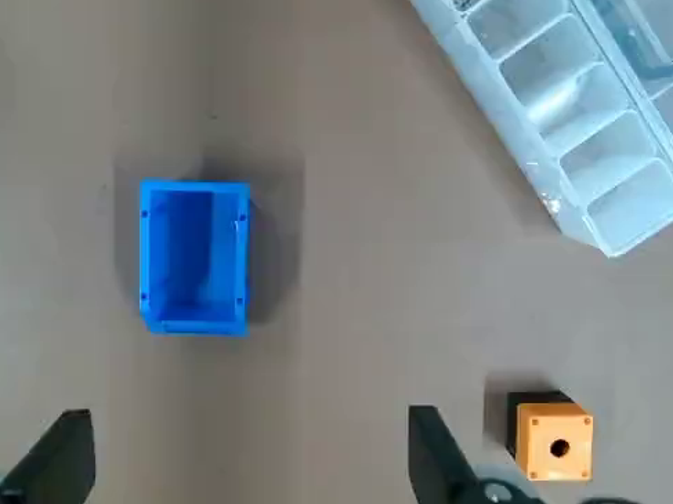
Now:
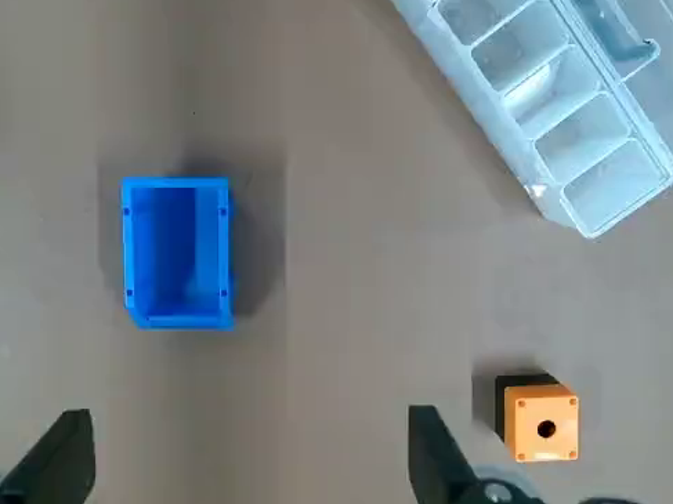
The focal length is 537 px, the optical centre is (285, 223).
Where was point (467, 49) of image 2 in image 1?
[495, 61]
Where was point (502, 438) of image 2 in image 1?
[513, 455]
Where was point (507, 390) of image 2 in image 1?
[521, 407]
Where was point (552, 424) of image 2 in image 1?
[565, 443]
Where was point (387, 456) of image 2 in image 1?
[396, 470]
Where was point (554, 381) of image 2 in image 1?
[569, 400]
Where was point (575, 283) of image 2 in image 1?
[592, 302]
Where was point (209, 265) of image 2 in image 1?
[224, 271]
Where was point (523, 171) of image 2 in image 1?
[544, 187]
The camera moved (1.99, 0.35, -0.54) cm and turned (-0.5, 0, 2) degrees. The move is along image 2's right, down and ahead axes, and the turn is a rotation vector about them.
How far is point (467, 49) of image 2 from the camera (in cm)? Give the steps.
Same point in image 1: (495, 61)
Lens distortion: small
Corrected for the turn = (495, 61) rotated by (0.5, 0, -2) degrees = (490, 49)
Shift in x = 490 − 467 = 23 px
Pixels from centre = 490 − 285 = 205 px
Depth = (focal length × move right − pixels from centre × move ahead) / shift = (537 × 1.99 − 205 × (-0.54)) / 23 = (1068.63 − (-110.7)) / 23 = 1179.33 / 23 = 51.3 cm
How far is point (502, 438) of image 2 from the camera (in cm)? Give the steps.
Same point in image 1: (513, 455)
Lens distortion: small
Corrected for the turn = (513, 455) rotated by (0.5, 0, -2) degrees = (520, 441)
Shift in x = 520 − 502 = 18 px
Pixels from centre = 520 − 285 = 235 px
Depth = (focal length × move right − pixels from centre × move ahead) / shift = (537 × 1.99 − 235 × (-0.54)) / 18 = (1068.63 − (-126.9)) / 18 = 1195.53 / 18 = 66.4 cm
